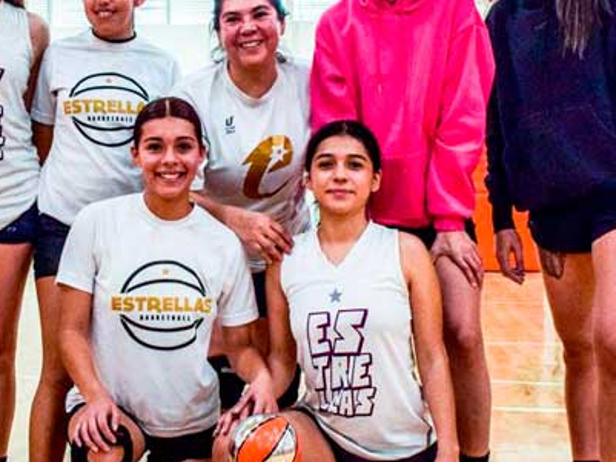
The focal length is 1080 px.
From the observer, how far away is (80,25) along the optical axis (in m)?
13.3

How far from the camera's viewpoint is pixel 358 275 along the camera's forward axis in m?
2.36

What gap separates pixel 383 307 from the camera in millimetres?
2330

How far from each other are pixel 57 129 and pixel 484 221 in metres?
9.66

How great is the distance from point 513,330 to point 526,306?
1.61m

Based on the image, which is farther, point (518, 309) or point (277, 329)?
point (518, 309)

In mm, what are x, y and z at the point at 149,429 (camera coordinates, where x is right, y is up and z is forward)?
(-349, -437, 2368)

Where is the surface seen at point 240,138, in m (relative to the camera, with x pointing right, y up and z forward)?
(-0.16, 0.22, 2.60)

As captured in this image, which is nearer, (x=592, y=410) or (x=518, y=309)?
(x=592, y=410)

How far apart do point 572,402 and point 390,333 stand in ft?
2.38

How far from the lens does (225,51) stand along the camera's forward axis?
2613 millimetres

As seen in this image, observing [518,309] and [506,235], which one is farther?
[518,309]

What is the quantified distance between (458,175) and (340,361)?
50 centimetres

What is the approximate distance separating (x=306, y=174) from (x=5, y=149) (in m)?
0.77

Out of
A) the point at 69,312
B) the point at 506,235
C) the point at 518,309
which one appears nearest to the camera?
the point at 69,312

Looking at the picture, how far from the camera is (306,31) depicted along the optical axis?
13.1 metres

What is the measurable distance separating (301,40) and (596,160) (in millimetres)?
10735

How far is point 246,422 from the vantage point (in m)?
2.09

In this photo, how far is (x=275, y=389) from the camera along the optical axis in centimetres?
236

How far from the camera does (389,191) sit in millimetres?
2551

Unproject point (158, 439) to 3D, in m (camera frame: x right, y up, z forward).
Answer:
(-0.33, -0.46, 2.37)

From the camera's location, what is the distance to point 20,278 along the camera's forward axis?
8.85ft

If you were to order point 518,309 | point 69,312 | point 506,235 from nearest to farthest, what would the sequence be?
1. point 69,312
2. point 506,235
3. point 518,309
